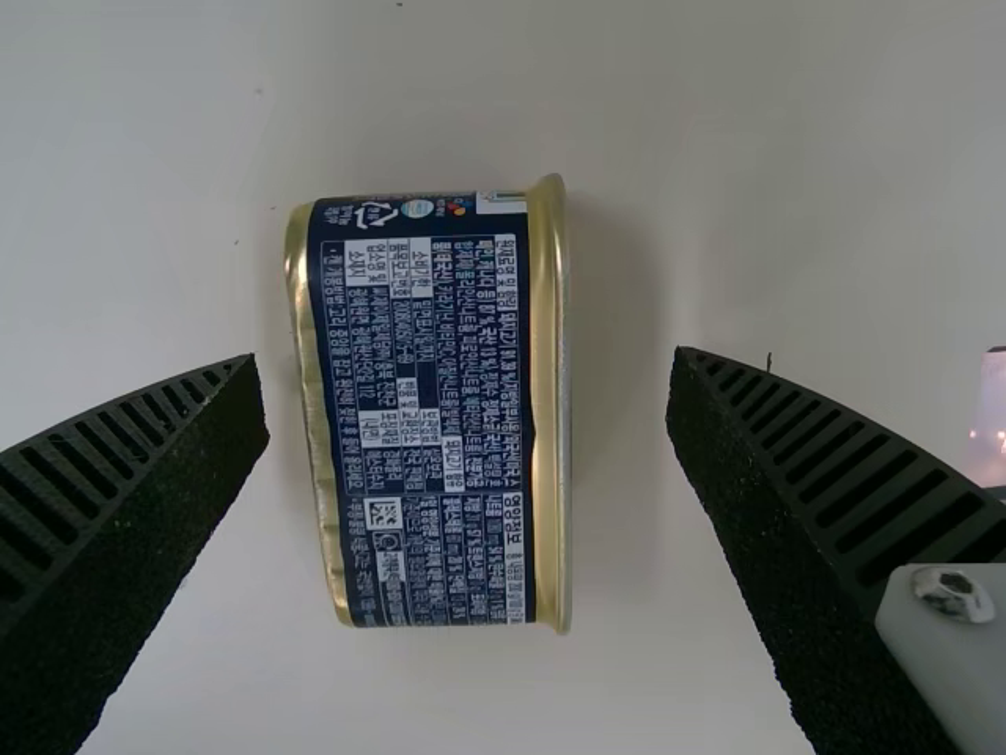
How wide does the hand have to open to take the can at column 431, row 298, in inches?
Maybe 2.0 inches.
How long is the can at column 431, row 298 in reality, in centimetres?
Roughly 8.9 centimetres at its longest.
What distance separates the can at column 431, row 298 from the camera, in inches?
Roughly 4.4 inches from the viewpoint.
